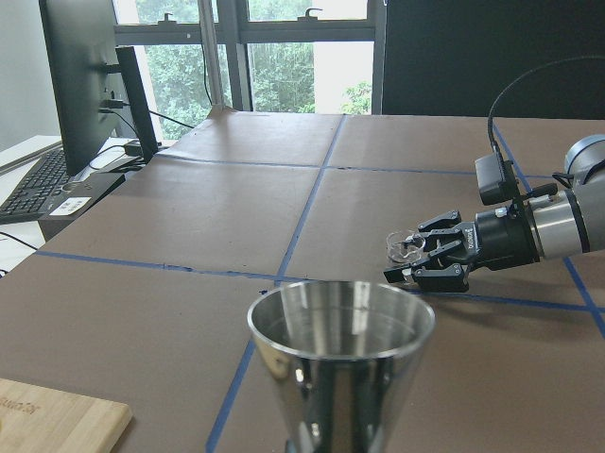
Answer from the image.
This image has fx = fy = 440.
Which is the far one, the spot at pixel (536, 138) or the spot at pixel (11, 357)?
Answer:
the spot at pixel (536, 138)
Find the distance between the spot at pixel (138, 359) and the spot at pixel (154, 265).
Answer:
18.8 cm
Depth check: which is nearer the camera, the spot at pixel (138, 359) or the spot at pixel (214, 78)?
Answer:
the spot at pixel (138, 359)
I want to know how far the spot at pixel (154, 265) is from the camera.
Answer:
65.5 cm
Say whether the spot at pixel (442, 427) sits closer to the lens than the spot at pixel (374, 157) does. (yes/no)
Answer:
yes
